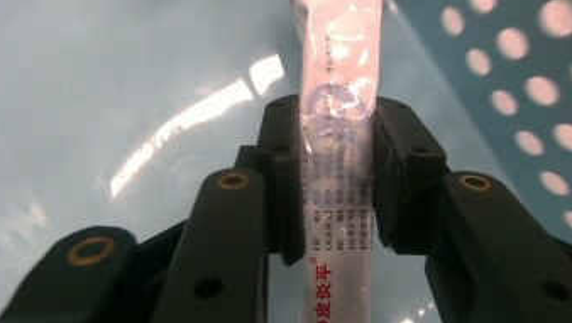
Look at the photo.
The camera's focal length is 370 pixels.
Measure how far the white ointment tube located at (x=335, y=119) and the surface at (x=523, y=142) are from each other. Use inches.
2.6 inches
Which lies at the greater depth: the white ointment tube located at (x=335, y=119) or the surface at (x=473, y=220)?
The white ointment tube located at (x=335, y=119)
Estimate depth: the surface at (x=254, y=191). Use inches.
3.0 inches
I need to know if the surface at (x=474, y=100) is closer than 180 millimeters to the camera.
Yes
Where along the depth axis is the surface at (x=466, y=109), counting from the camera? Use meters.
0.129 meters
